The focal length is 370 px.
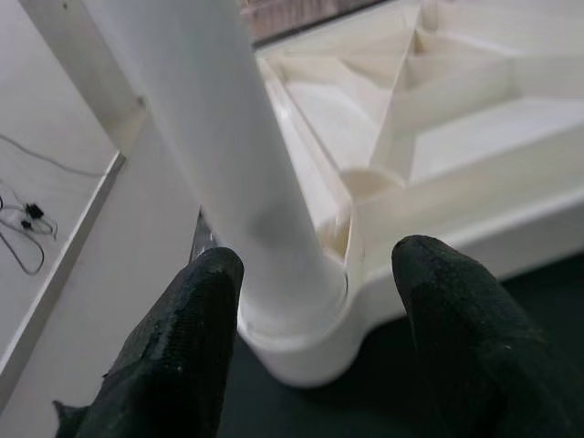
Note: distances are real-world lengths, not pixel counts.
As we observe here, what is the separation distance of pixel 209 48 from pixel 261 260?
0.07 meters

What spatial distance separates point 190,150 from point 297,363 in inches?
3.91

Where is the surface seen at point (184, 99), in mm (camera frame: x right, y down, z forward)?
(-30, -31, 96)

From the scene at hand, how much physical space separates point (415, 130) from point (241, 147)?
0.24 metres

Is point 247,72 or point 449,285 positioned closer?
point 449,285

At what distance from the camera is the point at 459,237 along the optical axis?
162 millimetres

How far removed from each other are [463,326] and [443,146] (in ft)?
0.82

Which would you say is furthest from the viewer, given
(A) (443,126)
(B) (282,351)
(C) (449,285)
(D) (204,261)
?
(A) (443,126)

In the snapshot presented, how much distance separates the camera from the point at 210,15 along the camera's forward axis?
9.2 cm

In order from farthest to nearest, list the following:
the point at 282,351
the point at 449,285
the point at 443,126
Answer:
the point at 443,126 → the point at 282,351 → the point at 449,285

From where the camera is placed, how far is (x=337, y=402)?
0.16m

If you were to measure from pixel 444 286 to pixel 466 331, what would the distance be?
1.0 centimetres

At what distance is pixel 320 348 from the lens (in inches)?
5.99

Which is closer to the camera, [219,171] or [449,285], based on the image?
[449,285]

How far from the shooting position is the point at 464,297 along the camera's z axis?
0.07 metres

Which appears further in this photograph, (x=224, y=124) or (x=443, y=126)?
(x=443, y=126)

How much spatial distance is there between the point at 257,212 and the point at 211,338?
52mm

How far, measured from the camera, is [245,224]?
0.389 ft

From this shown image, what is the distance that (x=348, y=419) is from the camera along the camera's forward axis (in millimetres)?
154

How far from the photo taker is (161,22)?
0.09 meters

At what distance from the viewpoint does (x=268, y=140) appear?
0.11 metres

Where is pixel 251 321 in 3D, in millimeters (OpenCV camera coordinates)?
(-19, 43, 150)

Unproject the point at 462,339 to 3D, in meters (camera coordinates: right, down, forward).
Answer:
(0.029, 0.022, 0.065)
